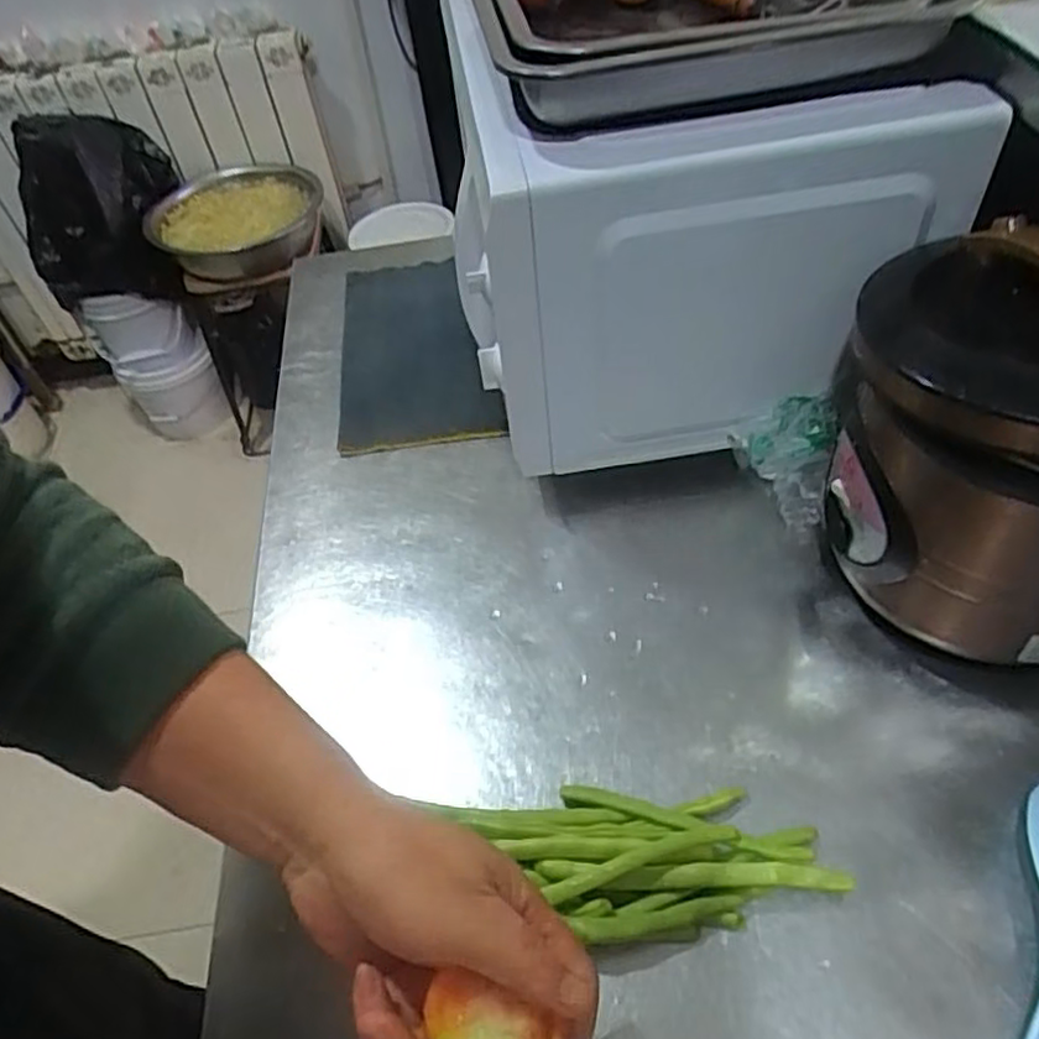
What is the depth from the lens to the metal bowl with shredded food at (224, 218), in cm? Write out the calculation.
Edge pixels: (143, 233), (322, 203)
Real size across the line of sight ≈ 37.2 cm
Apparent size = √((322 − 143)² + (233 − 203)²) = 181 px
Focal length ≈ 790 px
Depth = focal length × real size ÷ apparent size = 790 × 37.2 ÷ 181 = 162.4 cm
